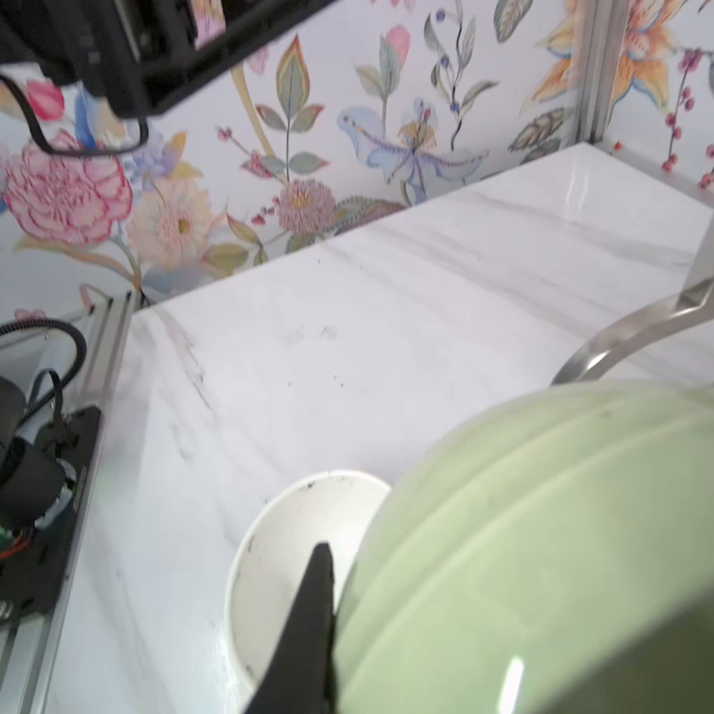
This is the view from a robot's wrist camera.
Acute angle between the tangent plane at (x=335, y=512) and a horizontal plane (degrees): 65
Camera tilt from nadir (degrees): 43
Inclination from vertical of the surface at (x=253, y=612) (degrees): 18
